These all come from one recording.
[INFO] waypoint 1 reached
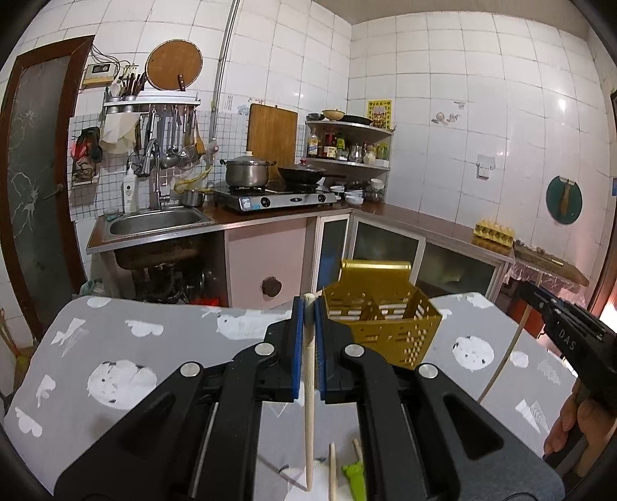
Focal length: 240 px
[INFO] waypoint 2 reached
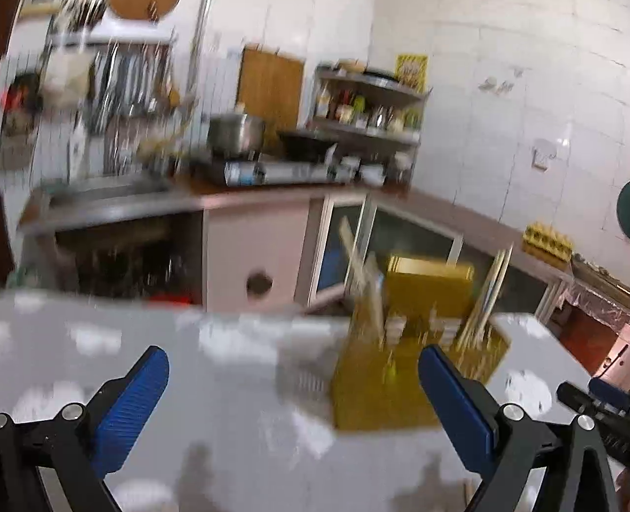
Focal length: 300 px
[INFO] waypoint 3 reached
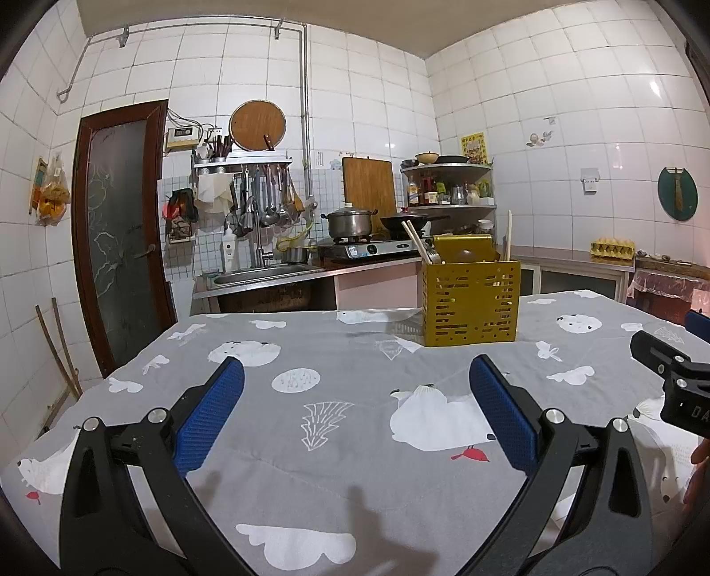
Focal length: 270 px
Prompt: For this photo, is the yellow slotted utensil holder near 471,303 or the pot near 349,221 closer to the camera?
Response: the yellow slotted utensil holder

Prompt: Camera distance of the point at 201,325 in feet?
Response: about 1.7 feet

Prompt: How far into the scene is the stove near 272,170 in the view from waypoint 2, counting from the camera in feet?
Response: about 3.8 feet

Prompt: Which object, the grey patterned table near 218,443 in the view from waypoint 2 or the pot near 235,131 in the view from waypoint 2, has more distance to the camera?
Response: the pot

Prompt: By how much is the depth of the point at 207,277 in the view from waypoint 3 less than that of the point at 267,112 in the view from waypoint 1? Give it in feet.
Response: 0.8 feet

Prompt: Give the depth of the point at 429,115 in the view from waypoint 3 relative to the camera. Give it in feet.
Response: about 7.2 feet

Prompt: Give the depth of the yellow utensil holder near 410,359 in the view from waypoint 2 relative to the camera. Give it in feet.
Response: about 0.8 feet

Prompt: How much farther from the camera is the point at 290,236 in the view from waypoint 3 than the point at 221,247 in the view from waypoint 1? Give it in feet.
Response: 1.9 feet

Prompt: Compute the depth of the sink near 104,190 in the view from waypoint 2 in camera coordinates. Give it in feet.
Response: about 2.9 feet

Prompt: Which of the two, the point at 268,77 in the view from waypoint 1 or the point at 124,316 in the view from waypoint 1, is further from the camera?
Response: the point at 268,77 in the view from waypoint 1

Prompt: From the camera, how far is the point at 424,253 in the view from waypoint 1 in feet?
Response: about 4.3 feet

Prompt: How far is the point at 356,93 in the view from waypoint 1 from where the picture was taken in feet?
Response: about 6.4 feet

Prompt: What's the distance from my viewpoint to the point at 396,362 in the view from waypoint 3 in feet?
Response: about 1.2 feet

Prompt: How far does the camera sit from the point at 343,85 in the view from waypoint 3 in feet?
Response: about 5.6 feet

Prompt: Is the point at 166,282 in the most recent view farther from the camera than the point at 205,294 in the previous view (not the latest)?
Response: yep

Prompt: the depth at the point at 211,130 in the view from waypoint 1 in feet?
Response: about 4.3 feet

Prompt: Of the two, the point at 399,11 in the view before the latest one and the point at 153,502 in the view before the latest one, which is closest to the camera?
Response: the point at 153,502 in the view before the latest one

